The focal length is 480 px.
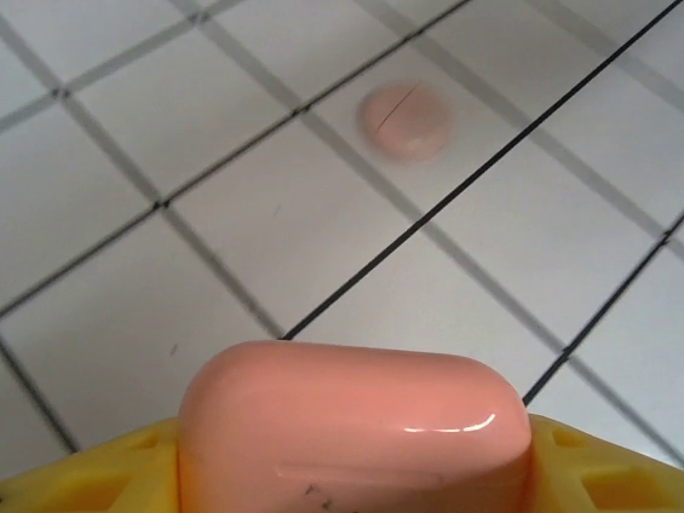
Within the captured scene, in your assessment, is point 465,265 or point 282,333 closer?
point 282,333

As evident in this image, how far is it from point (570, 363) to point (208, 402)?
0.713 ft

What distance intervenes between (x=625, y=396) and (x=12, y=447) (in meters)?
0.285

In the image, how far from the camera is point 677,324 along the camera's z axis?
25.2 cm

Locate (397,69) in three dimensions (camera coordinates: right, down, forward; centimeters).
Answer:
(3.6, -12.0, 31.0)

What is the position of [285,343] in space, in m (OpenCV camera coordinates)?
(-0.009, 0.014, 0.079)

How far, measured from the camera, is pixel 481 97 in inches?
12.05

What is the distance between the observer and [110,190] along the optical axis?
10.12 inches

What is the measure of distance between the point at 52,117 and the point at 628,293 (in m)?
0.336

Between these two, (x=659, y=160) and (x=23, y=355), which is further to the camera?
(x=659, y=160)

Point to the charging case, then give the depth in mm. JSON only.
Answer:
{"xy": [350, 459], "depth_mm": 70}

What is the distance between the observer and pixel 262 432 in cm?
6.9

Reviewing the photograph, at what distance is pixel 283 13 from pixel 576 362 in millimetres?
279

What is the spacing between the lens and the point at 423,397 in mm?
73

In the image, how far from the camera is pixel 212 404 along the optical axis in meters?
0.071

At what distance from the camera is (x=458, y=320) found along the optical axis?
243 mm

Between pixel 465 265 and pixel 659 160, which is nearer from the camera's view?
pixel 465 265

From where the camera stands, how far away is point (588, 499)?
6.1 cm
